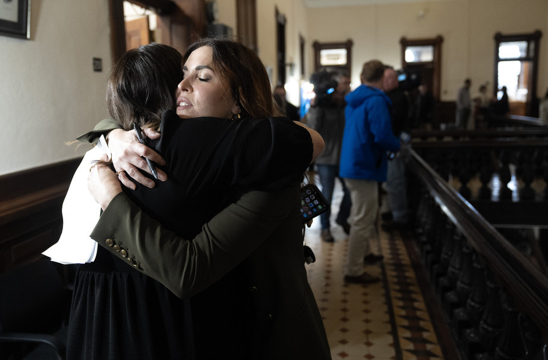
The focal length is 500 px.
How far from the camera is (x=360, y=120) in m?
3.89

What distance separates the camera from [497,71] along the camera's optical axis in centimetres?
1761

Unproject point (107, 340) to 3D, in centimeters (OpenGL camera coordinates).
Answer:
(-39, -37, -115)

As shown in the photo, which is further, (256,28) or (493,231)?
(256,28)

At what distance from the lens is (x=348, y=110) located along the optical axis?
13.6ft

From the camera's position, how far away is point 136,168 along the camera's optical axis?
43.2 inches

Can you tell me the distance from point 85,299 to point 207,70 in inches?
24.8

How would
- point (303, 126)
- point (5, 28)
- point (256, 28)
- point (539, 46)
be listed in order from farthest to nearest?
point (539, 46), point (256, 28), point (5, 28), point (303, 126)

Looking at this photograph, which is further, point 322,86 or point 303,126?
point 322,86

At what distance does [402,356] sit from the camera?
118 inches

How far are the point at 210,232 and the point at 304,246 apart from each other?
0.44 metres

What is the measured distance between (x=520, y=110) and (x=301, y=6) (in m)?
8.96

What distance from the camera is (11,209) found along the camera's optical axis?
239 centimetres

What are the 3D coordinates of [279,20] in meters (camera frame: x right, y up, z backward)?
(0.11, 3.41, -10.59)

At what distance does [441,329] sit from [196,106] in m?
2.78

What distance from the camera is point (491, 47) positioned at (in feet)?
57.4

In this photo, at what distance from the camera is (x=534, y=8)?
56.2 feet

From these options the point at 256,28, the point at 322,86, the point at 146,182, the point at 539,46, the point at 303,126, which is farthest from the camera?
the point at 539,46

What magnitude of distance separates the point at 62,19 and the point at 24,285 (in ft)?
5.35

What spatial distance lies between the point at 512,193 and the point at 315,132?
245 inches

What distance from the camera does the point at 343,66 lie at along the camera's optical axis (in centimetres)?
1827

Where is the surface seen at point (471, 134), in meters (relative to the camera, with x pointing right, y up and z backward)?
(3.66, 0.85, -9.15)

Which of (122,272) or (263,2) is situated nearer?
(122,272)
